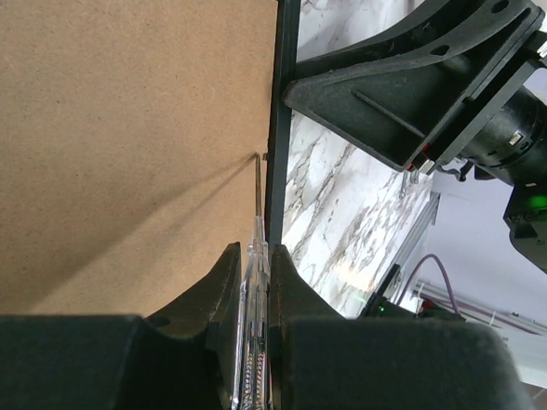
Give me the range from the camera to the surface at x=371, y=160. 15.4 in.
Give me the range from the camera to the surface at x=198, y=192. 6.9 in.
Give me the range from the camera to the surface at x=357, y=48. 8.2 in.
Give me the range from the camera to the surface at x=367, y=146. 8.1 in.
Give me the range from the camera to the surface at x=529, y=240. 10.4 in.
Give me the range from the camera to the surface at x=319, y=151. 11.3 in.
